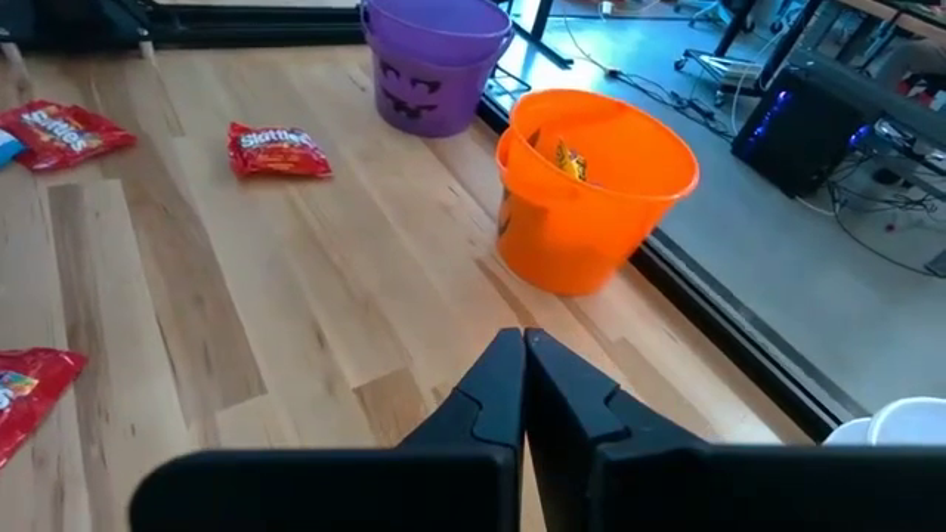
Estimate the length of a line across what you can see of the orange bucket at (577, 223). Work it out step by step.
Actual span: about 16.9 cm
Edges: (501, 255), (639, 109)
Span in the image = sqrt((639 - 501)^2 + (255 - 109)^2) = 201 px
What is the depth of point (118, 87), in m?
0.455
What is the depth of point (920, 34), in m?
2.142
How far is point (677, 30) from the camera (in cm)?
415.5
